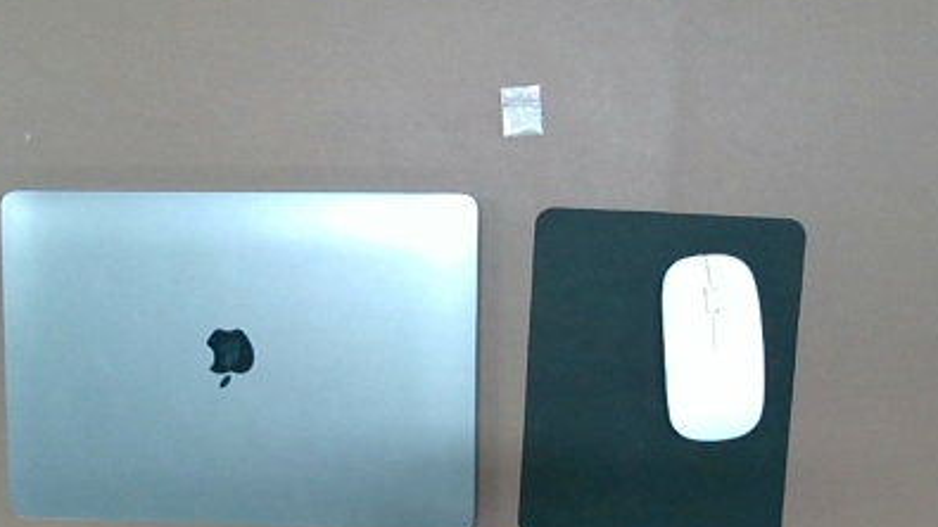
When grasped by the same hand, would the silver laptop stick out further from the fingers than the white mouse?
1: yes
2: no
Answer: 1: yes
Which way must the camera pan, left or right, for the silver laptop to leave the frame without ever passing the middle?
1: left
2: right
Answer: 2: right
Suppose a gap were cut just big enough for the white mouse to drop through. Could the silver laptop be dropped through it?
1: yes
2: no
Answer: 2: no
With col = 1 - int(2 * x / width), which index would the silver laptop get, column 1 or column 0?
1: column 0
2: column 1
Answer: 2: column 1
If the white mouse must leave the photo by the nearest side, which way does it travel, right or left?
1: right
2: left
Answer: 1: right
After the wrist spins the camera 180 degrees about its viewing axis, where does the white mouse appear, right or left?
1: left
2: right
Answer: 1: left
